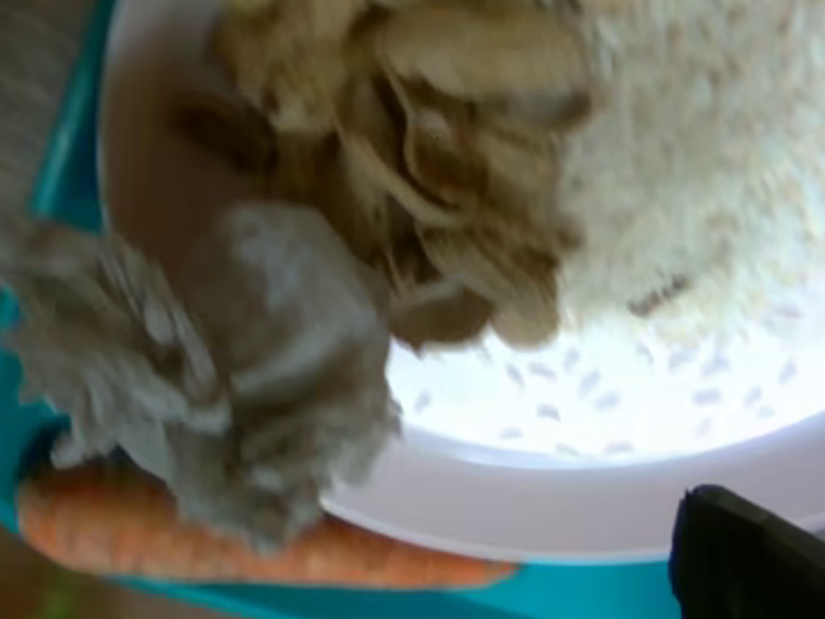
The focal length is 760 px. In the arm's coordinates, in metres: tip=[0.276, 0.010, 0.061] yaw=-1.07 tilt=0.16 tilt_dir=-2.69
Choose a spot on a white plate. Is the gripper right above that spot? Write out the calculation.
White plate: pixel (543, 462)
Spot straight below the gripper: (311, 418)
Gap right in the picture ~ 0.055 m
Gap up in the picture ~ -0.062 m
Picture right, in the arm's axes = (cos(yaw), sin(yaw)) = (cos(-1.07), sin(-1.07)) = (0.480, -0.877)
Picture up, in the arm's axes = (-sin(yaw), cos(yaw)) = (0.877, 0.480)
Move = gap right * picture right + gap up * picture up = 0.055 * (0.480, -0.877) + (-0.062) * (0.877, 0.480) = (-0.028, -0.078) m
Goal = tip + move = (0.276, 0.010) + (-0.028, -0.078) = (0.248, -0.068) m
Length of the move = sqrt((-0.028)**2 + (-0.078)**2) = 0.083 m
Lined up (within 0.02 m)? 0.083 >= 0.02, so no
